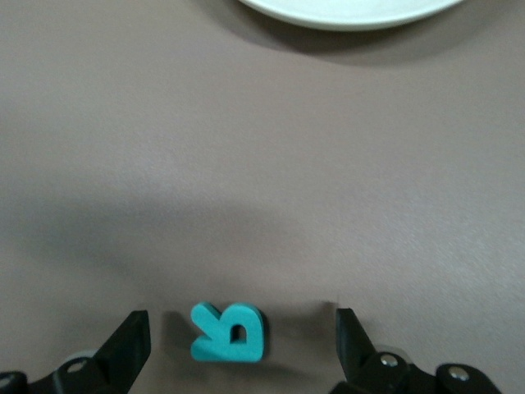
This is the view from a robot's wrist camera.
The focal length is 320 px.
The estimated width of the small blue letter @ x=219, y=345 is 3 cm.
